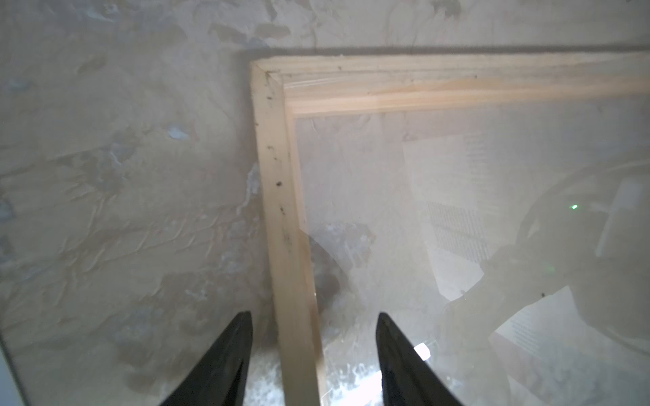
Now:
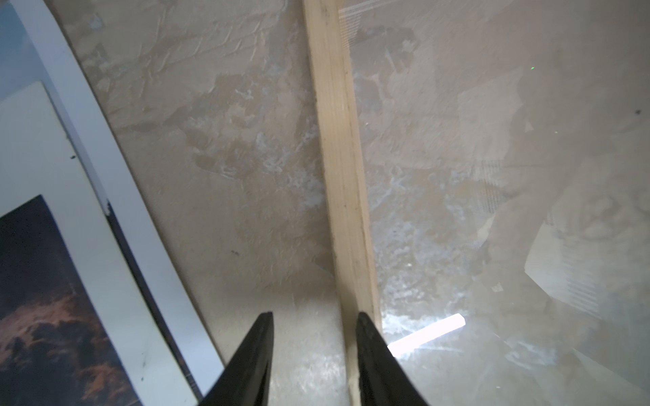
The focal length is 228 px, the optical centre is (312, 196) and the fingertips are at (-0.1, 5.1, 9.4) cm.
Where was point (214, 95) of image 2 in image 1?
[159, 298]
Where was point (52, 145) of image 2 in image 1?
out of view
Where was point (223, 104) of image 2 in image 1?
[170, 308]
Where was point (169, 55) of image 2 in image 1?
[103, 252]
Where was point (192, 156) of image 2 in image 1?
[123, 377]
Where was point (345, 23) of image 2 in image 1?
[307, 220]
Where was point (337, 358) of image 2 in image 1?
out of view
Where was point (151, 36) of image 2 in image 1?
[81, 229]
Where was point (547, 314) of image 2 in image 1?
out of view
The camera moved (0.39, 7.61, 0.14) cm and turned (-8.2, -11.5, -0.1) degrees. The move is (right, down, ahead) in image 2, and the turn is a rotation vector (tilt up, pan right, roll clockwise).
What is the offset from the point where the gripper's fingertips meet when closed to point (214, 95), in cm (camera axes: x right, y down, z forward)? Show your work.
In image 1: (159, 298)
Lens distortion: small
Without the rotation = (159, 298) rotated by (8.2, 11.5, 0.1) degrees = (223, 253)
Shift in y = 253 - 95 = 158 px
Pixels from centre = 253 - 196 = 57 px
Depth = (focal length * move down - pixels from centre * move ahead) / shift = (228 * 7.61 - 57 * 0.14) / 158 = (1735.08 - 7.98) / 158 = 1727.1 / 158 = 10.9 cm
Right of the camera ~ -4.7 cm
Down from the camera ~ -4.5 cm
From the fingertips = (right, down, depth) - fingertips = (-4.7, -4.5, 10.9) - (-0.1, 5.1, 9.4) = (-4.6, -9.6, 1.5) cm
Between the fingers? no
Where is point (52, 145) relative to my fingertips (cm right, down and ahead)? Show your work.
In image 1: out of view, so can't triangulate
Depth ~ 11.8 cm
Right of the camera ~ -13.6 cm
Down from the camera ~ -2.5 cm
From the fingertips = (right, down, depth) - fingertips = (-13.6, -2.5, 11.8) - (-0.1, 5.1, 9.4) = (-13.5, -7.6, 2.4) cm
Between the fingers? no
